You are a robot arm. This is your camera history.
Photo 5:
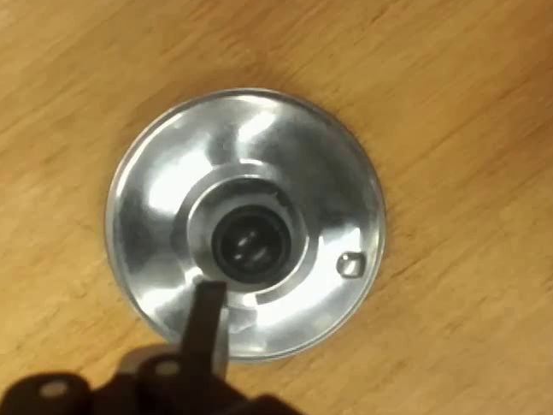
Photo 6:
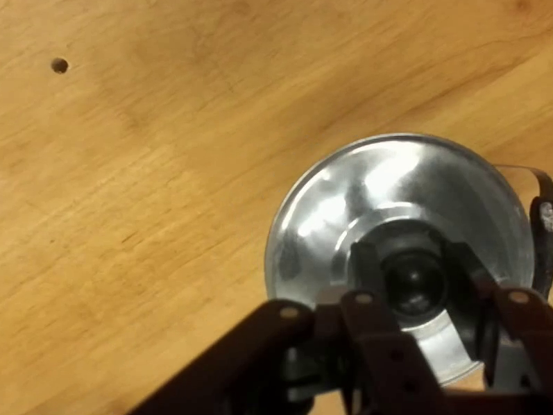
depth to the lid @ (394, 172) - 17 cm
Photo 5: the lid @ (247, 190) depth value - 20 cm
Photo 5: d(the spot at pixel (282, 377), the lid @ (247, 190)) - 8 cm
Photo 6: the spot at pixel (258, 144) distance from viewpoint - 33 cm
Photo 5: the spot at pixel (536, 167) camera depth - 22 cm
